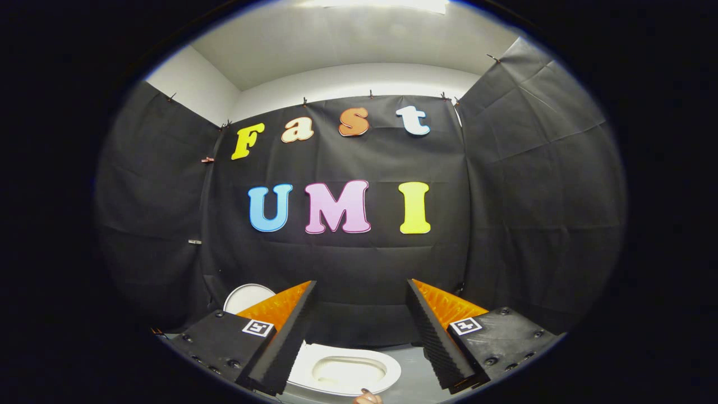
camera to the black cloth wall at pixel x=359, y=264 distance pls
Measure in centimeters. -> 91.7
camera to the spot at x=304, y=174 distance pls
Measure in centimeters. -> 103.9
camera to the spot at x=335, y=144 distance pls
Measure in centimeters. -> 106.1
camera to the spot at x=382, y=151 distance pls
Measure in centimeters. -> 102.2
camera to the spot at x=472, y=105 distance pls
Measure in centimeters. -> 82.4
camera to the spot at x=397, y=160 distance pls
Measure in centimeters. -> 99.8
